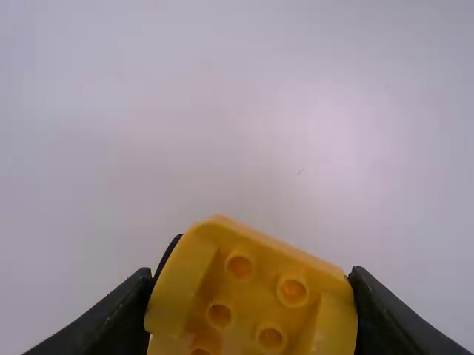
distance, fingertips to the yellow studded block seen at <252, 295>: 11 mm.
